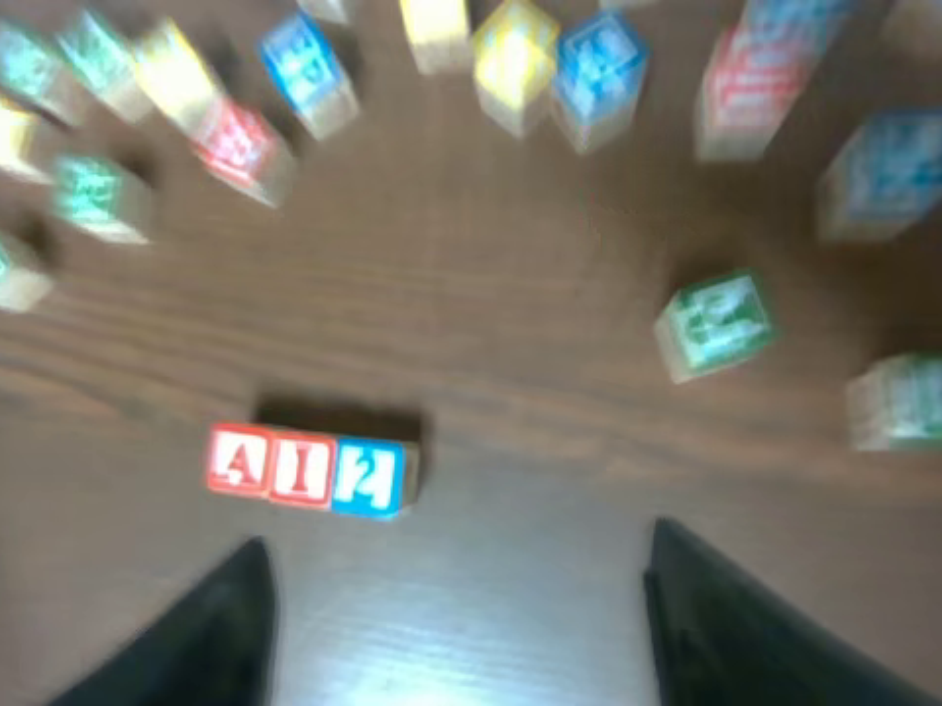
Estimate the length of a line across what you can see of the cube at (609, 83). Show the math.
Physical size ≈ 3.7 cm
Opposite edges: (556, 80), (640, 85)
Size in the image = √((640 − 556)² + (85 − 80)²) = 84 px
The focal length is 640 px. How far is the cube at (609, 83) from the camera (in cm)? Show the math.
Depth = focal length × physical size ÷ size in the image = 640 × 3.7 ÷ 84 = 28.2 cm
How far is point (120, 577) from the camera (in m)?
0.325
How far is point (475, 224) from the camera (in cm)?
31.2
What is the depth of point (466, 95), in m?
0.323
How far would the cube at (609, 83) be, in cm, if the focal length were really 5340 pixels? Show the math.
Depth = focal length × physical size ÷ size in the image = 5340 × 3.7 ÷ 84 = 235.2 cm
